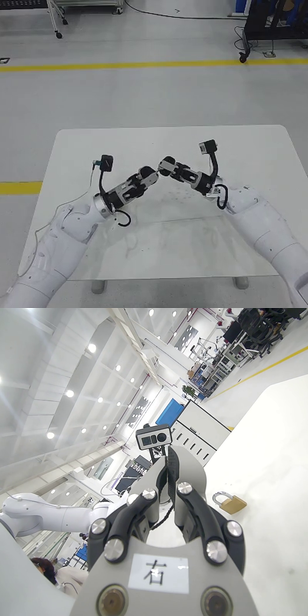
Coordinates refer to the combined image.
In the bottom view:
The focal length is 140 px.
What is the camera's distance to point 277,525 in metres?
0.198

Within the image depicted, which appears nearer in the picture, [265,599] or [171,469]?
[171,469]

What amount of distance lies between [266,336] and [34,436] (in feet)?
20.066

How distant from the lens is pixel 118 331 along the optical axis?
377.1 cm

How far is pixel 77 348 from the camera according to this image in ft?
10.099

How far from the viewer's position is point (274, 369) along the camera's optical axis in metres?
2.081

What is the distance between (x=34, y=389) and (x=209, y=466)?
3978 millimetres

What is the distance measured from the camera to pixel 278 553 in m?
0.176

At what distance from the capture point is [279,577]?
0.523 feet

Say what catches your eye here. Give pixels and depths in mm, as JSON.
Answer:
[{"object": "brass padlock", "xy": [230, 504], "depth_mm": 280}]

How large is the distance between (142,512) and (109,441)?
6.883m

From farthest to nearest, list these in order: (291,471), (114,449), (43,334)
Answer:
1. (114,449)
2. (43,334)
3. (291,471)

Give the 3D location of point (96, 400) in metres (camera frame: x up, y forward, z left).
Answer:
(2.102, 4.757, 1.915)

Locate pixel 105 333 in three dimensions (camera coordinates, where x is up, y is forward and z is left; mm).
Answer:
(3424, 3469, 1288)

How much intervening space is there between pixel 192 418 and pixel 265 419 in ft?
5.069

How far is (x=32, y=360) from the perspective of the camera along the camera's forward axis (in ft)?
8.360

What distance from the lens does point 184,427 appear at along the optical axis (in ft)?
6.065

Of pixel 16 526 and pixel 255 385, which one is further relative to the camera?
pixel 255 385
